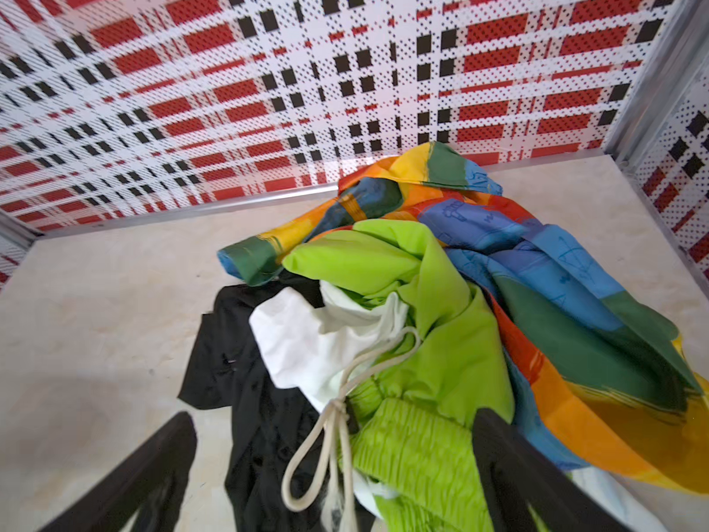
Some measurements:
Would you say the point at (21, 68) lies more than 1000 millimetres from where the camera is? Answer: No.
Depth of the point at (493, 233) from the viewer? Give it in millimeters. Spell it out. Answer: Two hundred fifty-two millimetres.
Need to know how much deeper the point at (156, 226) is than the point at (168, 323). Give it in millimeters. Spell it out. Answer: One hundred twenty-eight millimetres.
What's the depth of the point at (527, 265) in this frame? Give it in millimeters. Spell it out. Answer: Two hundred fifteen millimetres.
